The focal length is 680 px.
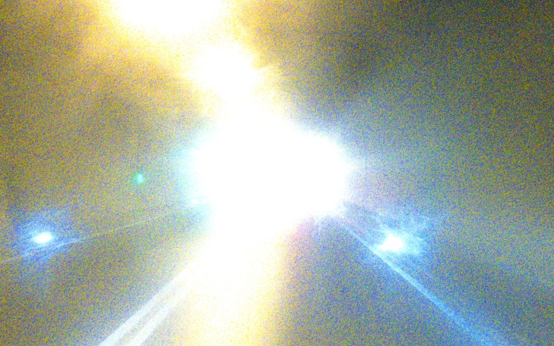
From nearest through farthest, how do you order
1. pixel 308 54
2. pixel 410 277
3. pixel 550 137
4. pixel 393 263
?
pixel 550 137
pixel 410 277
pixel 393 263
pixel 308 54

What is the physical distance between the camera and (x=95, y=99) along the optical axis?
22.8 meters

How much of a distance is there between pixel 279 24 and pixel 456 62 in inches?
179

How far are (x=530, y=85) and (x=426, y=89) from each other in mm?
6918

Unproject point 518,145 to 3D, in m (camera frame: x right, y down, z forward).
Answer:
(3.95, -0.42, 11.01)

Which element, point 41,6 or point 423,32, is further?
point 423,32

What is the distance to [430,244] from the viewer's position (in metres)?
15.5

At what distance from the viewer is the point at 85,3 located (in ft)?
46.1

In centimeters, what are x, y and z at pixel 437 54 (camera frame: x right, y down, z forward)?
(358, -252, 1505)

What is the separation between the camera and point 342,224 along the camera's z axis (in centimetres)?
2527

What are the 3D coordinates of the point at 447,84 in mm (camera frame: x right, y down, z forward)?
(3784, -1880, 15043)

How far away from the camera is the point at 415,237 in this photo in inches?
713

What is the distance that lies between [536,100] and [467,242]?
401 cm

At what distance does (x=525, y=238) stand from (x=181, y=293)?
5.06m

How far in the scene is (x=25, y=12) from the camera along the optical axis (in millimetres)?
14302

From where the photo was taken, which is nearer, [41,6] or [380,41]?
[41,6]

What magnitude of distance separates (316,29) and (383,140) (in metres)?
10.3

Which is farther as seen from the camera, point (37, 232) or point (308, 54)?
point (308, 54)

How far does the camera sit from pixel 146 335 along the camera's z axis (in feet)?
22.5

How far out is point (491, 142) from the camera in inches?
486

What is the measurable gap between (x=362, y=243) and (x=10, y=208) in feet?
30.0

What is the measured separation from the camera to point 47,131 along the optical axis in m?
19.6

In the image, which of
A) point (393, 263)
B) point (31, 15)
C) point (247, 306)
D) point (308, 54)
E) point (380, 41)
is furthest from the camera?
point (308, 54)
